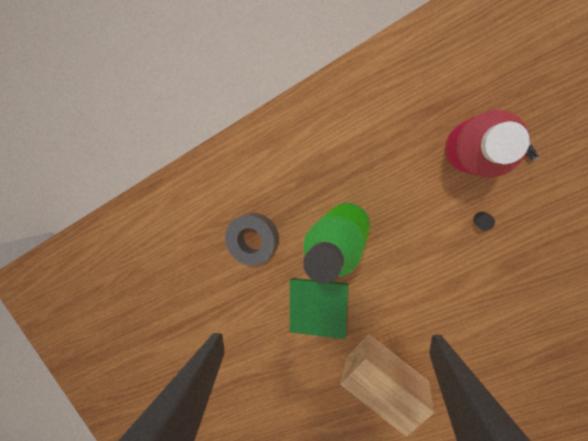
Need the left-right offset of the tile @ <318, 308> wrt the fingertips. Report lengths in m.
From here, 0.014 metres left.

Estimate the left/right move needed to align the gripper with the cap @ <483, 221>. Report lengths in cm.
From here, 16.5 centimetres right.

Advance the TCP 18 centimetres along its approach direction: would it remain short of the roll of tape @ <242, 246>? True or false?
true

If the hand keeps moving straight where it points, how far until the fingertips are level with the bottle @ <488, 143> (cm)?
Around 12.5 centimetres forward.

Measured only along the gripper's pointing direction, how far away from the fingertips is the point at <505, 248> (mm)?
Still 208 millimetres.

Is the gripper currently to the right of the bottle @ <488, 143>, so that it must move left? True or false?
false

